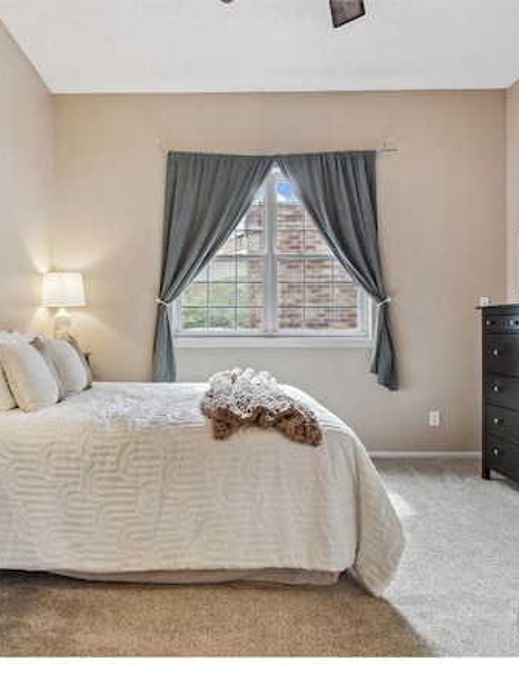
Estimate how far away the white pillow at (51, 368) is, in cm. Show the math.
Edge pixels: (35, 337), (62, 400)
Real size ≈ 36.6 cm
Size in the image = √((62 - 35)² + (400 - 337)²) = 69 px
Focal length ≈ 480 px
Distance from the camera = focal length · real size / size in the image = 480 · 36.6 / 69 = 254.6 cm
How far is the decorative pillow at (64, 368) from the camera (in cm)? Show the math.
Edge pixels: (55, 339), (79, 393)
Real size ≈ 34.3 cm
Size in the image = √((79 - 55)² + (393 - 339)²) = 59 px
Distance from the camera = focal length · real size / size in the image = 480 · 34.3 / 59 = 279.1 cm
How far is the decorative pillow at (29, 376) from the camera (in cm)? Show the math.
Edge pixels: (16, 342), (42, 409)
Real size ≈ 32.8 cm
Size in the image = √((42 - 16)² + (409 - 342)²) = 72 px
Distance from the camera = focal length · real size / size in the image = 480 · 32.8 / 72 = 218.7 cm
